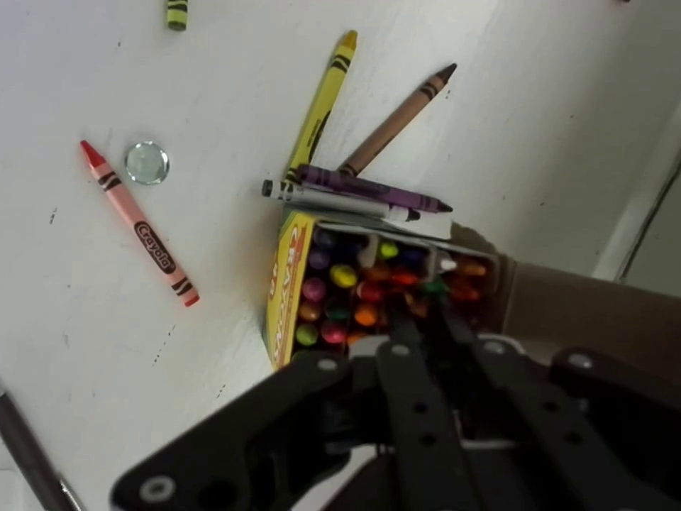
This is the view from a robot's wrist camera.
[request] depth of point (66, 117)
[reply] 0.234 meters
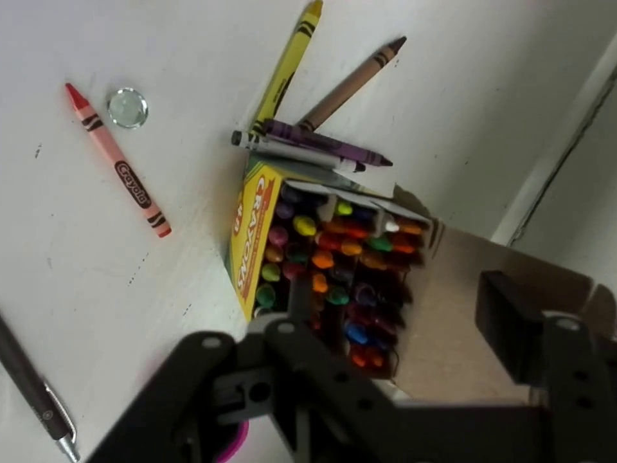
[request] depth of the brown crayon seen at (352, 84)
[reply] 0.279 meters
